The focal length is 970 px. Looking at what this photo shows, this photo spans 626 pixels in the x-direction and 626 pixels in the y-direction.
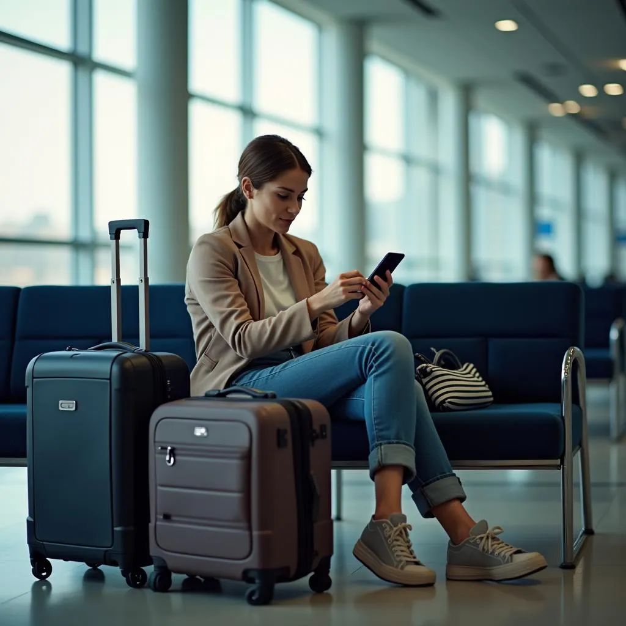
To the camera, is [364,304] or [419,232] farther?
[419,232]

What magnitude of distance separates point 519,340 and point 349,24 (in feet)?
22.2

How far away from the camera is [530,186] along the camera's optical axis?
16.2 meters

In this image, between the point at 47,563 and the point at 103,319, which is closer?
the point at 47,563

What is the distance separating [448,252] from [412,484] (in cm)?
1048

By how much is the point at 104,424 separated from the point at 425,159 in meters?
10.6

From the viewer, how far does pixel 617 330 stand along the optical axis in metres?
5.52

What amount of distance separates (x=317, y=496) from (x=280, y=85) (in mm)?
7024

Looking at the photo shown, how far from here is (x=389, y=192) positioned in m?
11.5

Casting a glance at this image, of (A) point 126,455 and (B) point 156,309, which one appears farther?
(B) point 156,309

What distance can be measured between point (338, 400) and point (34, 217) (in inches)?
150

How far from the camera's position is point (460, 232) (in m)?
12.7

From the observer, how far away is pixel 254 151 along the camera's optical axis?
8.73 ft

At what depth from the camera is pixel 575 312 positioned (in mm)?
3182

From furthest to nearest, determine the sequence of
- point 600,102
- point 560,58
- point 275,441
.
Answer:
1. point 600,102
2. point 560,58
3. point 275,441

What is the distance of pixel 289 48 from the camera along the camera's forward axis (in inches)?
352

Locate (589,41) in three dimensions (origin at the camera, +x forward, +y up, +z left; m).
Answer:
(10.27, 2.87, -2.92)

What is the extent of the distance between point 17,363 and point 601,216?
74.6ft

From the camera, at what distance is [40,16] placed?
19.2ft

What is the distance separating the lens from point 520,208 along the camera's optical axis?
16.2 metres

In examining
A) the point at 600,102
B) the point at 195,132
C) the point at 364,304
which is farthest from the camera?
the point at 600,102

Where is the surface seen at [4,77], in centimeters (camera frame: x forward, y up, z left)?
(558, 135, 177)

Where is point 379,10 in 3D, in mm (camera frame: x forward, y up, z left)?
(9031, 2808, -622)
